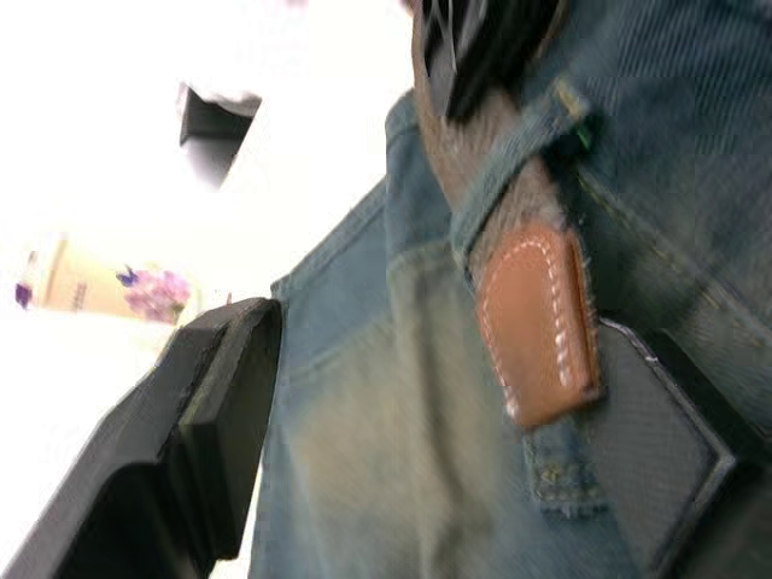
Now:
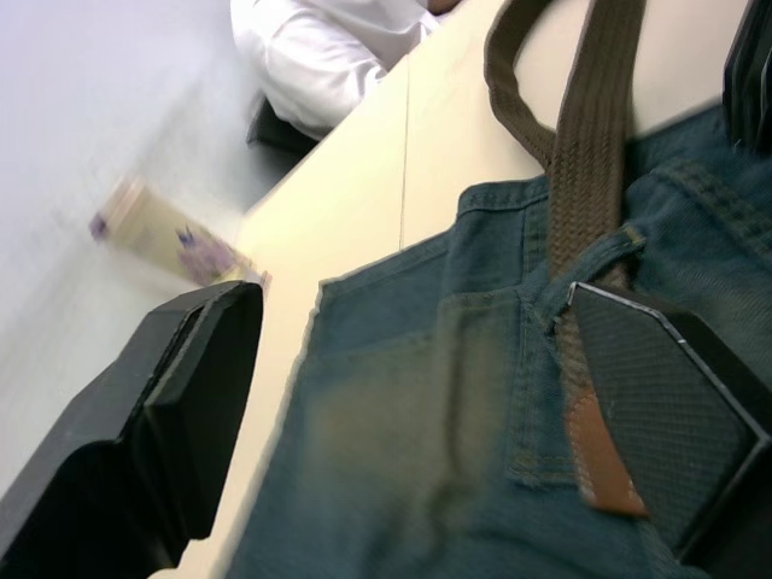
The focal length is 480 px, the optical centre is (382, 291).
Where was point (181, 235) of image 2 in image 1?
[121, 275]
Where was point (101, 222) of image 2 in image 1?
[23, 289]
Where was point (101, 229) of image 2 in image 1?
[25, 296]
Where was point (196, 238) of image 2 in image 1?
[140, 273]
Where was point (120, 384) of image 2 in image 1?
on the gripper
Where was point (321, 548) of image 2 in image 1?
out of view
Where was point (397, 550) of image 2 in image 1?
out of view
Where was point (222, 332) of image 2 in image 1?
on the gripper
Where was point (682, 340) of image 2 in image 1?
on the gripper
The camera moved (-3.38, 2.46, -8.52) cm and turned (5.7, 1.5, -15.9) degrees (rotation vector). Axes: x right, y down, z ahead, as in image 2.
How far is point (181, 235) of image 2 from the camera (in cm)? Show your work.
Match in image 1: (121, 275)
Lens distortion: small
Without the rotation = (121, 275) rotated by (-5.7, -1.5, 15.9) degrees = (114, 249)
Parallax in x = 114 − 181 = -67 px
Pixels from centre = 114 − 382 = -268 px
Depth = (focal length × move right − pixels from centre × move ahead) ÷ parallax = (480 × (-3.38) − (-268) × (-8.52)) ÷ (-67) = (-1622.4 − 2283.36) ÷ (-67) = -3905.76 ÷ (-67) = 58.3 cm
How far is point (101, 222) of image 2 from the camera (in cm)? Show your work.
Match in image 1: (23, 289)
Lens distortion: small
Without the rotation = (23, 289) rotated by (-5.7, -1.5, 15.9) degrees = (13, 235)
Parallax in x = 13 − 101 = -88 px
Pixels from centre = 13 − 382 = -369 px
Depth = (focal length × move right − pixels from centre × move ahead) ÷ parallax = (480 × (-3.38) − (-369) × (-8.52)) ÷ (-88) = (-1622.4 − 3143.88) ÷ (-88) = -4766.28 ÷ (-88) = 54.2 cm
